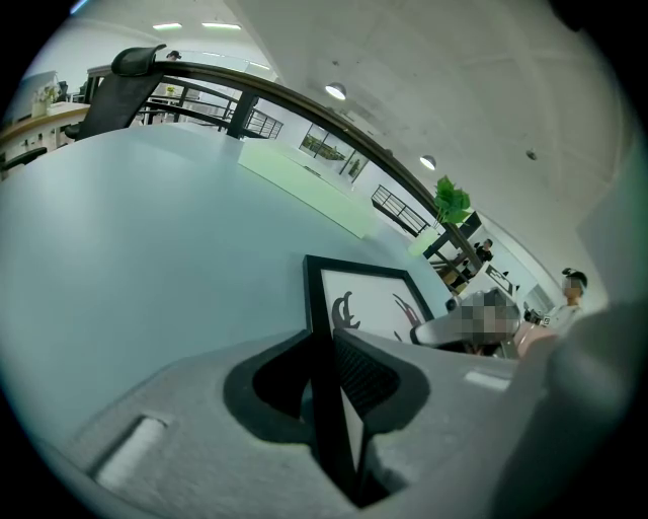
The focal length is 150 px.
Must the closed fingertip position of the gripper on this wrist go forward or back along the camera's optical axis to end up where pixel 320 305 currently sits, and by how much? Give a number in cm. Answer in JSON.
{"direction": "forward", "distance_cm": 2.5}

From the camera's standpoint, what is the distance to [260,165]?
27.5 cm

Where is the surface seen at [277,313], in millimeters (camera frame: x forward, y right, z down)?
(113, -35, 45)

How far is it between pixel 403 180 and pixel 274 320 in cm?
82.4

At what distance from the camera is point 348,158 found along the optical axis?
548.4 cm

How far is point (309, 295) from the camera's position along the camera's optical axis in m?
0.136

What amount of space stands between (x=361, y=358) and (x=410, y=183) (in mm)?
839

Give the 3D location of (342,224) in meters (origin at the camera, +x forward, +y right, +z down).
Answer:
(0.317, 0.041, -0.066)

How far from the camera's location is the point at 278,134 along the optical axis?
4599 millimetres

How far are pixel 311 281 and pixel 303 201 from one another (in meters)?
0.212

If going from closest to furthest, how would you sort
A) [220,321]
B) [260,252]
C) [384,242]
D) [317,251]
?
[220,321] → [260,252] → [317,251] → [384,242]

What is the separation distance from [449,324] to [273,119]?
6182mm

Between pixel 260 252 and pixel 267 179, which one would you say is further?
pixel 267 179

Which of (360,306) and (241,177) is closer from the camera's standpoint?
(360,306)

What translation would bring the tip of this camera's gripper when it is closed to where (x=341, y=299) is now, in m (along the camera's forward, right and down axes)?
(0.040, 0.011, -0.009)

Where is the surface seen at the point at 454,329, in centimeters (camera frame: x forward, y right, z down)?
(9.4, 10.5, 6.0)

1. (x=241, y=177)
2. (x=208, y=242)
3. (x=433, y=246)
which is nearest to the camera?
(x=208, y=242)

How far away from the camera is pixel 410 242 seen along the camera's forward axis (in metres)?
0.692

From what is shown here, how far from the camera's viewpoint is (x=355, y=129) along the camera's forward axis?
52.8cm

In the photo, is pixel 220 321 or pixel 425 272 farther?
pixel 425 272

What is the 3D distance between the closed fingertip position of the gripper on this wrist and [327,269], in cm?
6.9

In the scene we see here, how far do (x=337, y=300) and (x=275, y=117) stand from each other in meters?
6.440

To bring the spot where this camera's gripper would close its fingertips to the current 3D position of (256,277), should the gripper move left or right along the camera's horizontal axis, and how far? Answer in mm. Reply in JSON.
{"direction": "left", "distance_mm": 65}

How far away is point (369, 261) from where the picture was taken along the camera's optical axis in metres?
0.271

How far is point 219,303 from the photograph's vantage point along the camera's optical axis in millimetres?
92

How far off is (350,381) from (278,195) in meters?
0.285

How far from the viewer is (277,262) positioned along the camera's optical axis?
0.497 feet
